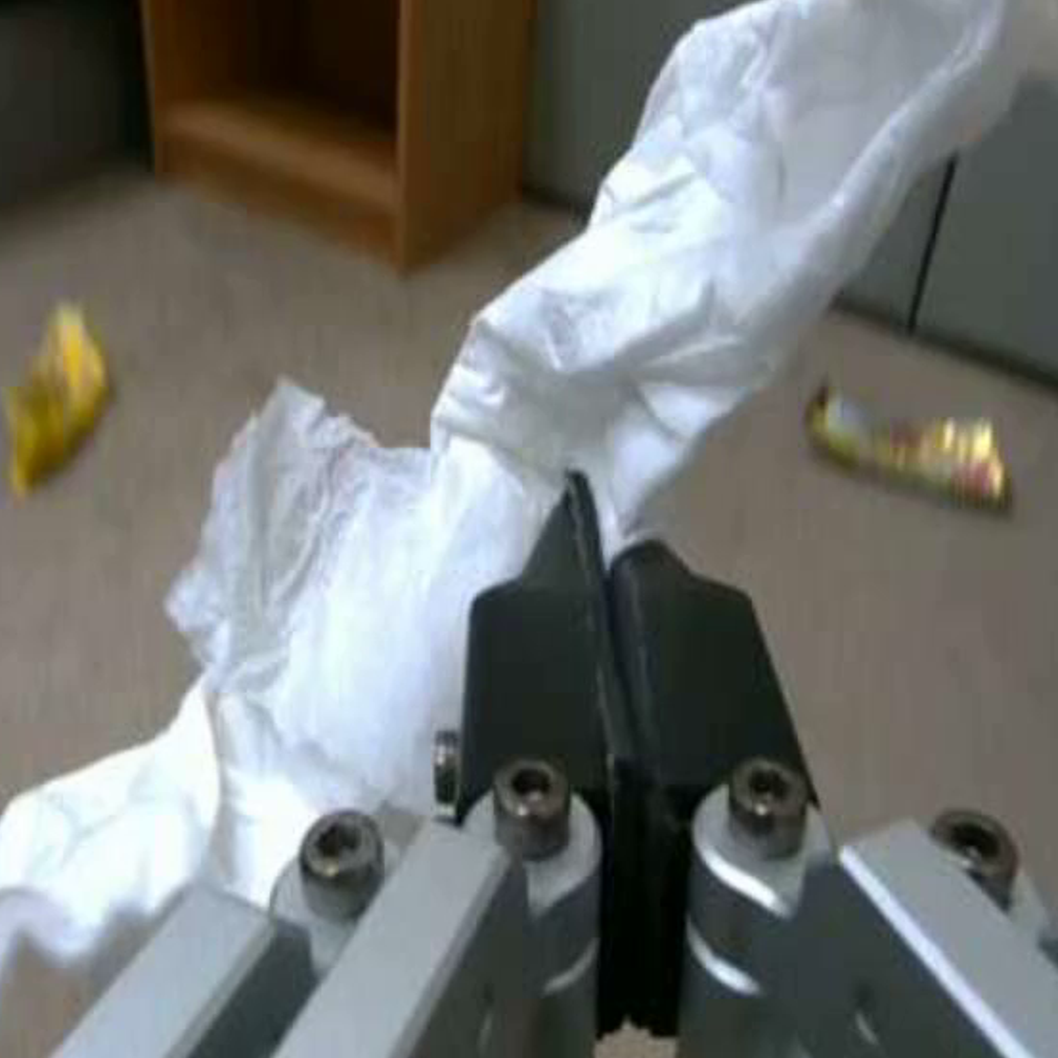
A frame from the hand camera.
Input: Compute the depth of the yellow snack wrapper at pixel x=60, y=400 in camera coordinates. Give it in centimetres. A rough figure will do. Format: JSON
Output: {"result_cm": 81}
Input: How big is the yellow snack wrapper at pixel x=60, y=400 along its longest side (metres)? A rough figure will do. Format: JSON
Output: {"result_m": 0.14}
